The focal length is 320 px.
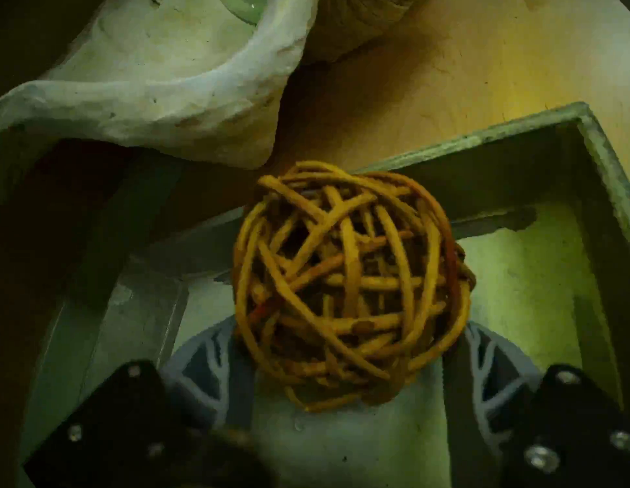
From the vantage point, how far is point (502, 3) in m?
0.209

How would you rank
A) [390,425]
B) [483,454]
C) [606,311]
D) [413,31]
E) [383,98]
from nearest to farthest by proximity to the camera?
[483,454] < [606,311] < [390,425] < [383,98] < [413,31]

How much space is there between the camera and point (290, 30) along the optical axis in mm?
114

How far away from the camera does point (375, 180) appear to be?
106 millimetres

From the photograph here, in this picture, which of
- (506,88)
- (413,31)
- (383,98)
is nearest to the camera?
(506,88)

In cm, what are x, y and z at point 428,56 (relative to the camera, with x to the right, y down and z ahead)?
(8.6, -14.6, 22.3)

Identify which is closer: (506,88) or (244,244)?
(244,244)

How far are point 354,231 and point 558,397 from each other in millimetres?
67

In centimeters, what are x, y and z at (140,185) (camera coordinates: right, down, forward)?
(-18.0, -5.9, 32.2)

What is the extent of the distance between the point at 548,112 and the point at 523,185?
34mm

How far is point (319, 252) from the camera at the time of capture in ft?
0.313

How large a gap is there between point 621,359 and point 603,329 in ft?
0.045

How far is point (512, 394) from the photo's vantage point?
0.071 m

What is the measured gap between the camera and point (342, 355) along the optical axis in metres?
0.089

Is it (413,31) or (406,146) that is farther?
(413,31)

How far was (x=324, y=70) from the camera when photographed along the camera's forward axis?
0.973 feet

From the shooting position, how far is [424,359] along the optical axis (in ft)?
0.304

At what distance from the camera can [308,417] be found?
0.465 feet

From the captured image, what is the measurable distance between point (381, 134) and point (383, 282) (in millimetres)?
149

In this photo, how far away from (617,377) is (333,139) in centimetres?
21.5

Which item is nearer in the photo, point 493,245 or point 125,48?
point 493,245

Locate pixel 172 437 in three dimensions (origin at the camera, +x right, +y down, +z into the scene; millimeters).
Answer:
(-29, 39, 62)

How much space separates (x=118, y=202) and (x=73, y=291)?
9.3 centimetres
